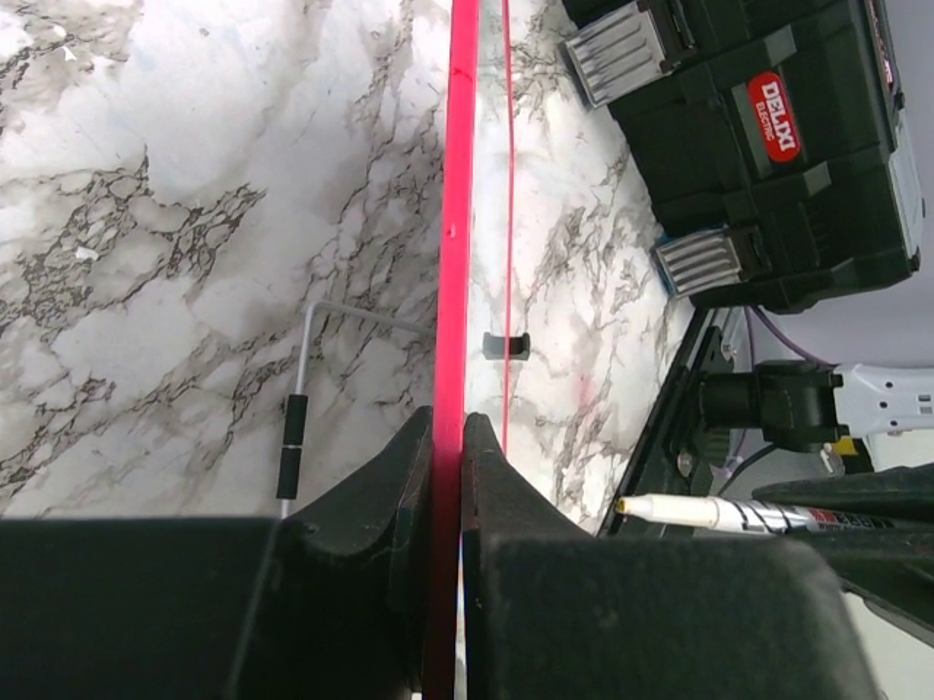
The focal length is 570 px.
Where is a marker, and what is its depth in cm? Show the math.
Position in the image: (711, 514)
Edge pixels: (616, 504), (877, 530)
Size in the image = sqrt((877 - 616)^2 + (530 - 504)^2) = 262 px
True size: about 7.9 cm
Distance = focal length * true size / size in the image = 570 * 7.9 / 262 = 17.2 cm
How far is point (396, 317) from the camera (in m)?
0.358
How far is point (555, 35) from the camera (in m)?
0.506
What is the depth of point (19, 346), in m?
0.224
